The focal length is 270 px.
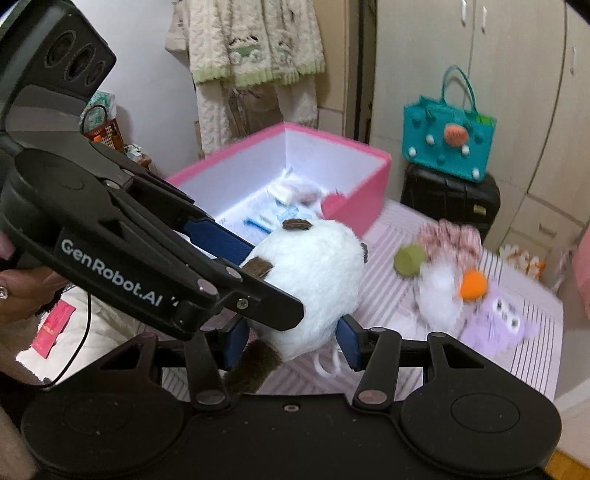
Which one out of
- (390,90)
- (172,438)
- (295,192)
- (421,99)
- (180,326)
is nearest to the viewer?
(172,438)

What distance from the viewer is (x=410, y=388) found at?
9.58 inches

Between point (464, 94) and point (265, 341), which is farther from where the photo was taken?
point (464, 94)

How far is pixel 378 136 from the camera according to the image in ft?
3.291

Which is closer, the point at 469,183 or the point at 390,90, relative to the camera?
the point at 469,183

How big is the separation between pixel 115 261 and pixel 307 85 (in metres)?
1.266

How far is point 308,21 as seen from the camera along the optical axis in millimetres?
776

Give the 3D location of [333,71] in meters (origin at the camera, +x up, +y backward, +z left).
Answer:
(0.823, -1.009, -0.192)

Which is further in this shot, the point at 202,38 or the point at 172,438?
the point at 202,38

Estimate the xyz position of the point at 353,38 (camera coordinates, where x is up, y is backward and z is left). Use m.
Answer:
(0.935, -0.883, -0.268)

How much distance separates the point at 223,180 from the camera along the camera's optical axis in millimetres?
399

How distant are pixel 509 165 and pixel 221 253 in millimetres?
1090

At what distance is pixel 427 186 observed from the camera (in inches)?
31.70

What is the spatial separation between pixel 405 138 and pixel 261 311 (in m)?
0.872

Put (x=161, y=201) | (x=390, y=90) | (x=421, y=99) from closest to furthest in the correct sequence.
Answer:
(x=161, y=201), (x=421, y=99), (x=390, y=90)

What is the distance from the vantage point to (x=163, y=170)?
1.428m

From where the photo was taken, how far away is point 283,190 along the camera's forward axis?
16.12 inches

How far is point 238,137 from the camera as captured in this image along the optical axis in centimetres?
134.7

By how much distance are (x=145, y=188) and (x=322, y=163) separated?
35.0cm

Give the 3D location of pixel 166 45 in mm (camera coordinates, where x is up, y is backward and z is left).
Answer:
(1082, -993, 639)

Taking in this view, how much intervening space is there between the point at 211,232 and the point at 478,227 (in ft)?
3.048

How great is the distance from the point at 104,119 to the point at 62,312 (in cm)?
88.1

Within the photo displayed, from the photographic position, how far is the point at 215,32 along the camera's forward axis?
0.632 m
